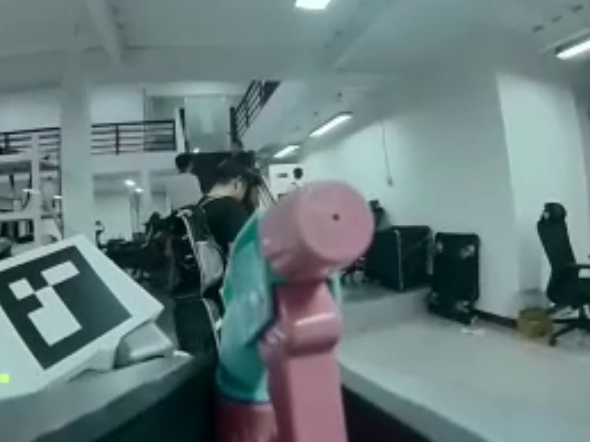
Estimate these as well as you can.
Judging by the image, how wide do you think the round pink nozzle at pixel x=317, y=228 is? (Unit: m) 0.026 m
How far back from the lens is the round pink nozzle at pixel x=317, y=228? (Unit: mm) 75 mm
